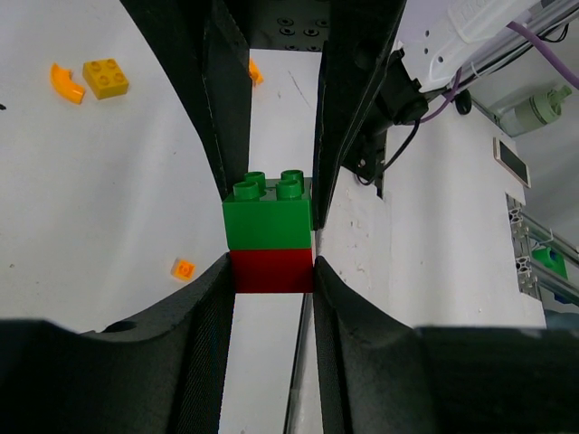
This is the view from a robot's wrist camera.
**Question:** Set the gripper width for the joined red-and-green brick at (266,212): how wide is it (centimetres)? Format: JSON
**Answer:** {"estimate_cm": 3.2}

**Question:** Which one is deeper in the image, the yellow brick at (103,76) or the red lego at (262,271)? Format: JSON
**Answer:** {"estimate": "yellow brick"}

**Question:** Give me the width of the yellow brick at (103,76), please. Answer in centimetres. Format: JSON
**Answer:** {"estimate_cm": 3.6}

**Question:** Give me the range from the camera to the joined red-and-green brick at (266,212). Answer in centimetres. Format: JSON
**Answer:** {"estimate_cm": 12.8}

**Question:** Quick check: how far is the red lego at (262,271) from the joined red-and-green brick at (266,212) (centimetres)? Format: JSON
**Answer:** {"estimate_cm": 2.4}

